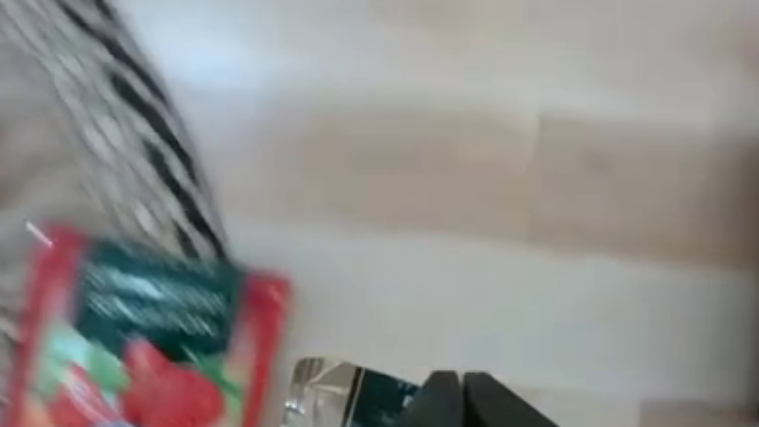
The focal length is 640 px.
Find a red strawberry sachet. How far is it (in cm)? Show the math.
Location: (153, 326)
Edge pixels: (16, 366), (257, 416)
Span in pixels = √((257 − 16)² + (416 − 366)²) = 246 px
Physical span ≈ 6.6 cm
Depth = focal length × physical span ÷ span in pixels = 640 × 6.6 ÷ 246 = 17.2 cm
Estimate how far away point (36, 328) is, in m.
0.17
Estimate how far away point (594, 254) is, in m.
0.20
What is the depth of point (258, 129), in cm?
18.2
